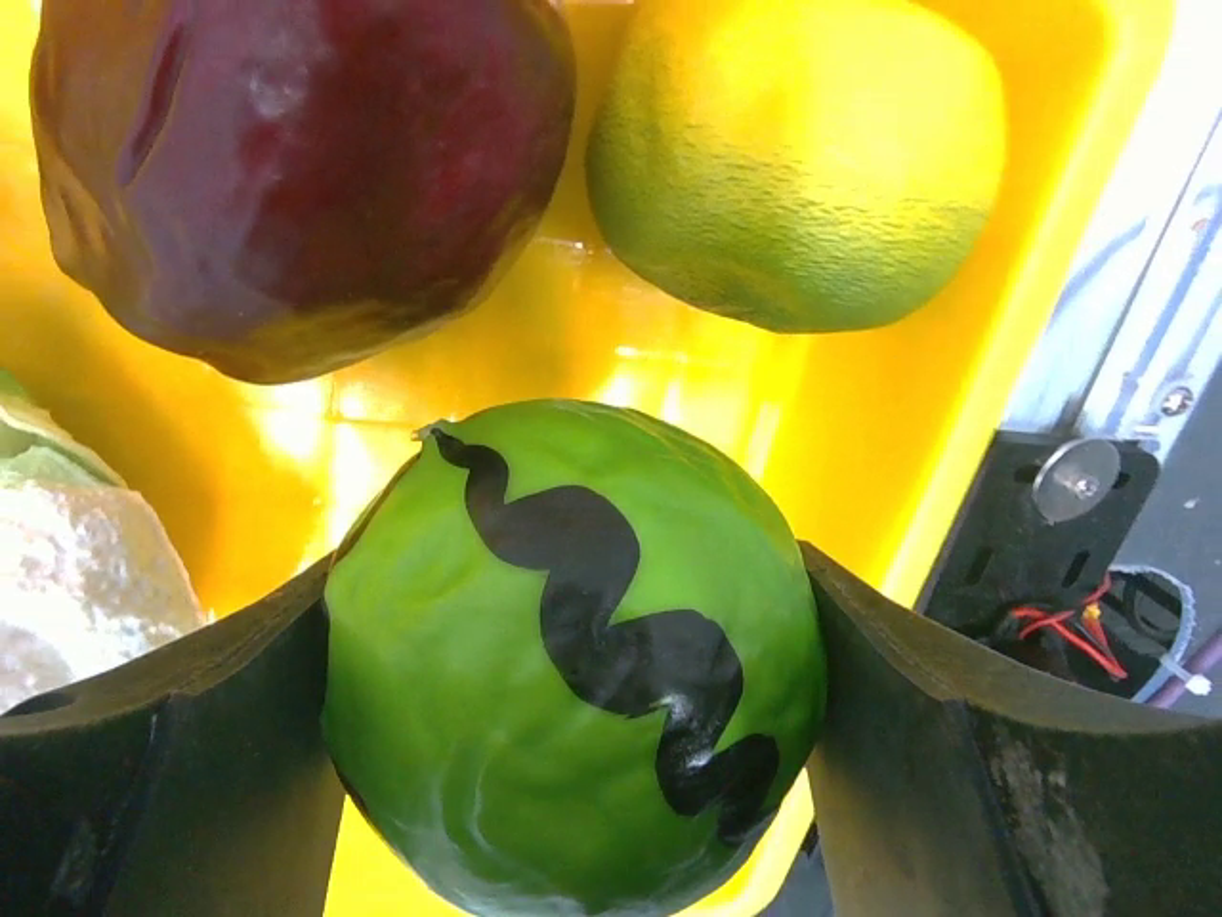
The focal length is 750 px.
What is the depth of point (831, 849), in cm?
11.6
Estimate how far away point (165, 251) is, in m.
0.097
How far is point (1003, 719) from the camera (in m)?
0.065
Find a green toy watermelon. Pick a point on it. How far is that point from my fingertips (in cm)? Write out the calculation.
Where the fingertips would meet: at (585, 562), depth ~ 14.9 cm
Green toy watermelon: at (575, 711), depth ~ 8.5 cm
Ahead = object depth - fingertip depth = 8.5 - 14.9 = -6.4 cm
Right of the fingertips ~ 0.1 cm
Down from the fingertips ~ 0.9 cm
Total distance = sqrt(ahead**2 + right**2 + down**2) = sqrt((-6.4)**2 + 0.1**2 + 0.9**2) = 6.5 cm
